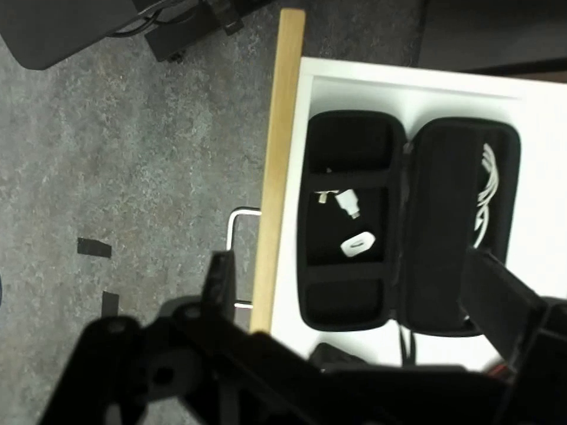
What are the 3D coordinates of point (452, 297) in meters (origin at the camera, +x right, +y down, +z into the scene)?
(0.185, 0.093, 0.485)

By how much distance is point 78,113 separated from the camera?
1.135 m

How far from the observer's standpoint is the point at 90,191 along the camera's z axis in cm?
119.3

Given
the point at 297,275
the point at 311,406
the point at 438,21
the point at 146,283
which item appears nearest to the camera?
the point at 311,406

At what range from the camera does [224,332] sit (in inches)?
4.14

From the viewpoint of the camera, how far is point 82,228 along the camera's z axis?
1.221 metres

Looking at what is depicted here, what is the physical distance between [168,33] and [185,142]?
0.275 meters

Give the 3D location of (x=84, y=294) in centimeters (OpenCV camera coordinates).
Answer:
(-59.8, 24.8, 127.7)

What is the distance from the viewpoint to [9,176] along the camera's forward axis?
1.179m

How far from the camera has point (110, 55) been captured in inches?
43.17

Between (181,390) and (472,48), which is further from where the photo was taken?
(472,48)

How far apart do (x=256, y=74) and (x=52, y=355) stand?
3.501 ft

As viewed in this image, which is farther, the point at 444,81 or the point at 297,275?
the point at 297,275

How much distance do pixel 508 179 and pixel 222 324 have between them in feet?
1.414

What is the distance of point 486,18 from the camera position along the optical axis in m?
0.720

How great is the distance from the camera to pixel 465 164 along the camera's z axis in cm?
44.9

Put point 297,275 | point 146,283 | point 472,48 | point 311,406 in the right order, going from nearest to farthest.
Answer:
point 311,406 → point 297,275 → point 472,48 → point 146,283

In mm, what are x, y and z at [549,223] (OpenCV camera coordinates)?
(289, 12, 485)

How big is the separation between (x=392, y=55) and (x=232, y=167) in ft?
1.642

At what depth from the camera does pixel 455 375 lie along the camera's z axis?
9.6 cm

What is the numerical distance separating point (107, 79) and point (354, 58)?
0.639 meters

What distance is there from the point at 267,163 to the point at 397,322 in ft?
0.867

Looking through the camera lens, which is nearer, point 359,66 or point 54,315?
point 359,66
